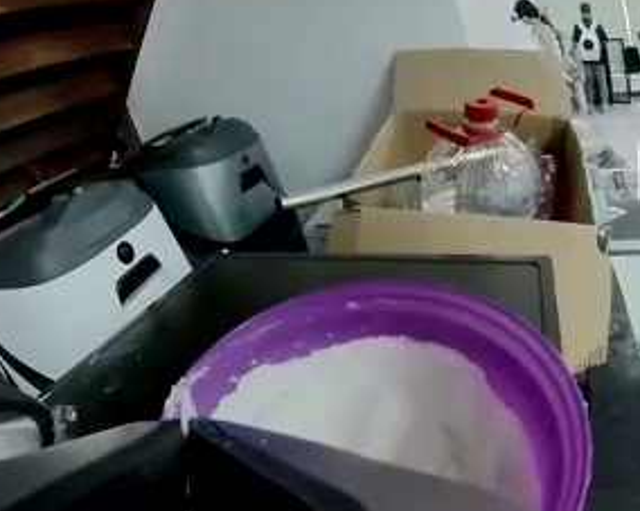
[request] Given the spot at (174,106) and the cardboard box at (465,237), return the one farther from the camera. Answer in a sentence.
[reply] Depth comparison of the spot at (174,106) and the cardboard box at (465,237): the farther is the spot at (174,106).
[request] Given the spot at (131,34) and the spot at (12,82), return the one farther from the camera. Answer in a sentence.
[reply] Depth comparison of the spot at (131,34) and the spot at (12,82): the farther is the spot at (131,34).
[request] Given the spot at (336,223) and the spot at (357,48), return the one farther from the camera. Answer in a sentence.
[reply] Depth comparison of the spot at (336,223) and the spot at (357,48): the farther is the spot at (357,48).
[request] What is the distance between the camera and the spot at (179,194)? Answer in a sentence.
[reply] Seen from the camera, the spot at (179,194) lies at a depth of 1.091 m.
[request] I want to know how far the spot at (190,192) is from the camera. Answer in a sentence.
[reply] Measured from the camera, the spot at (190,192) is 1.089 m away.
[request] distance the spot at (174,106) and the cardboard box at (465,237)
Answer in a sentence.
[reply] Going straight from the spot at (174,106) to the cardboard box at (465,237) covers 1.521 m.
